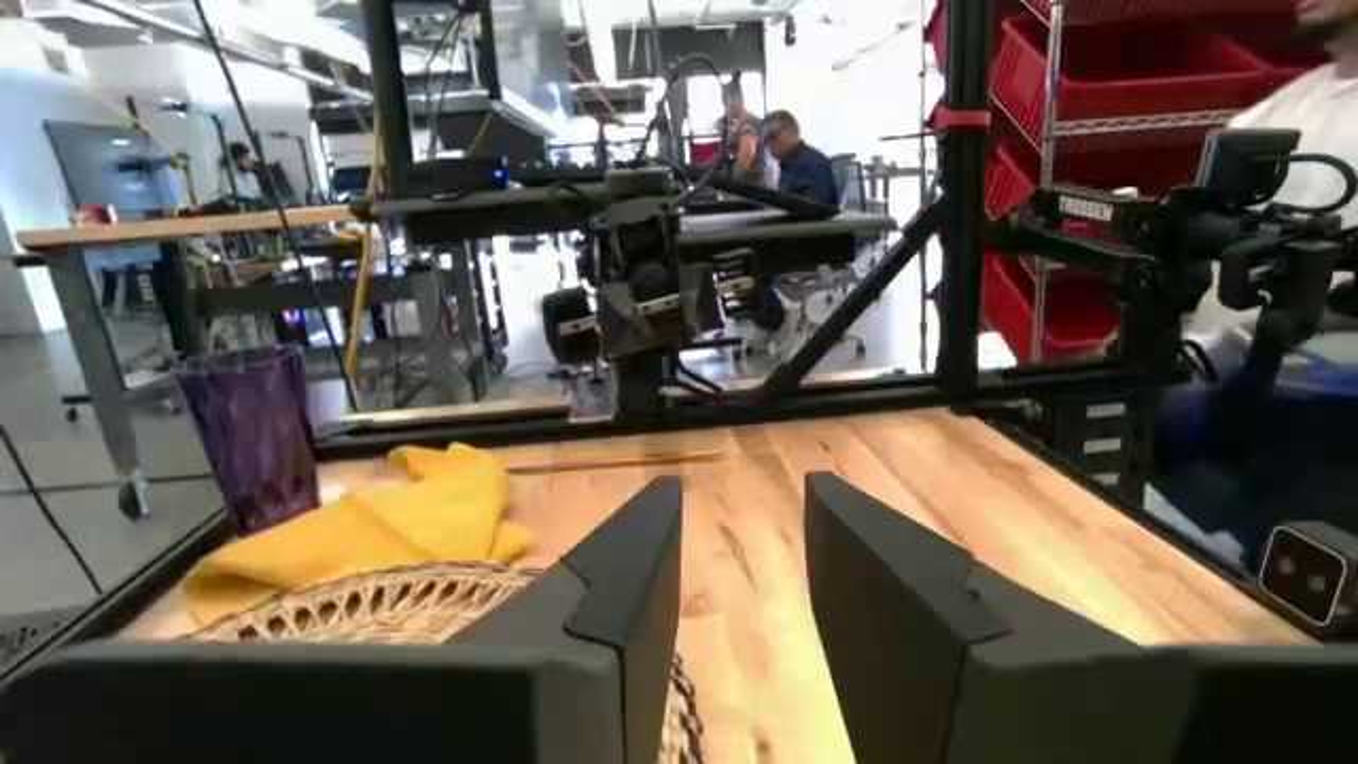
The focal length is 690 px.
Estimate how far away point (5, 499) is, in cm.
264.8
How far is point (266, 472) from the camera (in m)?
0.534
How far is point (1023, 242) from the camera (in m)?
0.938
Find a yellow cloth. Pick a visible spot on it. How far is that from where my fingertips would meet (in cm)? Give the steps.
Where the fingertips would meet: at (748, 509), depth ≈ 11.0 cm
Yellow cloth: at (427, 521), depth ≈ 51.8 cm
Forward = object depth − fingertip depth = 51.8 − 11.0 = 40.8 cm
Right of the fingertips ≈ -20.5 cm
Down from the fingertips ≈ 8.1 cm
Distance = √(forward² + right² + down²) = √(40.8² + (-20.5)² + 8.1²) = 46.4 cm
